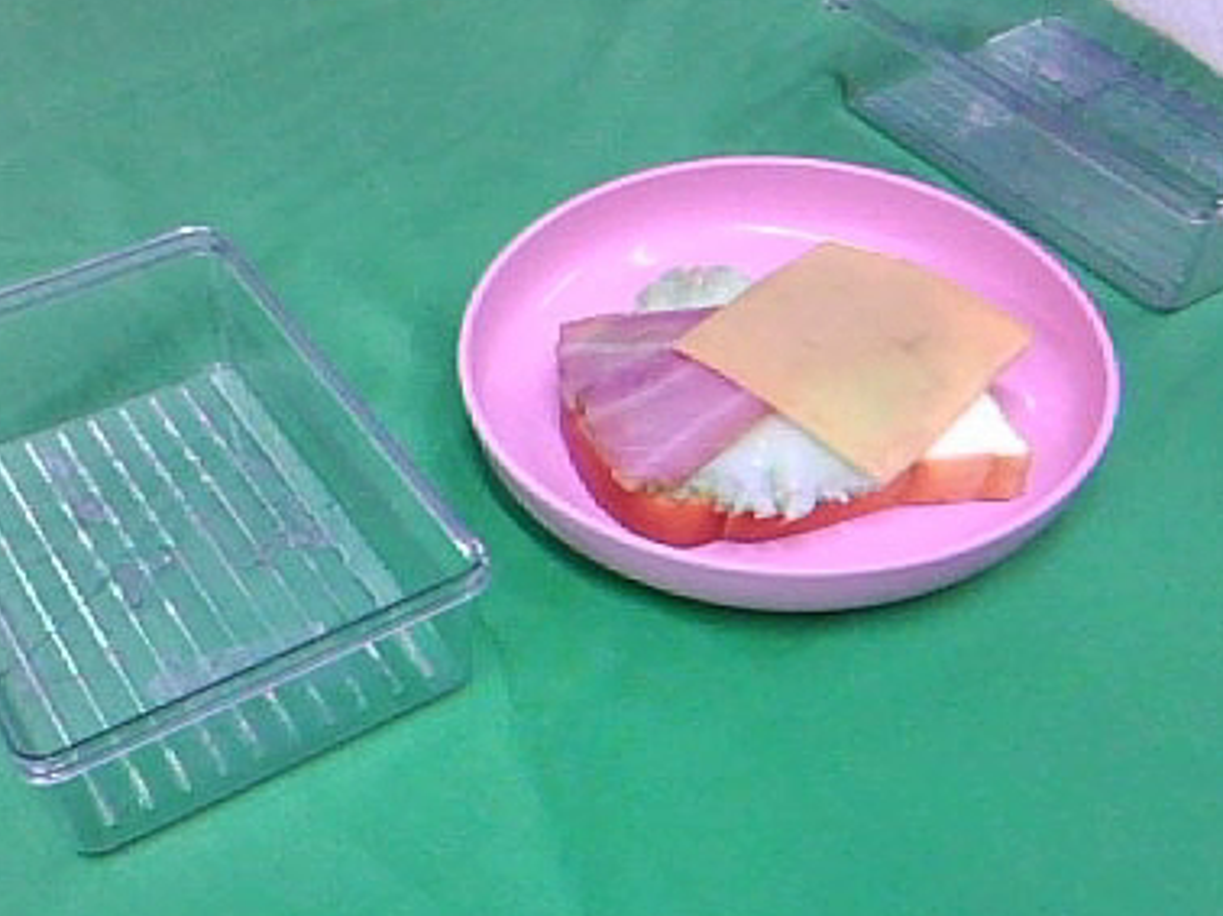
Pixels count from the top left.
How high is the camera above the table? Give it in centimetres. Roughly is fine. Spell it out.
thirty-six centimetres

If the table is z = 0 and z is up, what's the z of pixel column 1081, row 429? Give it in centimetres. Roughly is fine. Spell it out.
two centimetres

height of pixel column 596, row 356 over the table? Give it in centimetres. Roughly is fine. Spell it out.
three centimetres

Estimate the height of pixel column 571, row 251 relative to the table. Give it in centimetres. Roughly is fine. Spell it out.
two centimetres

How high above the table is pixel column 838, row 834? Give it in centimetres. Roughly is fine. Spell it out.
zero centimetres

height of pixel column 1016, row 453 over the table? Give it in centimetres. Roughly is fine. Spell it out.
two centimetres

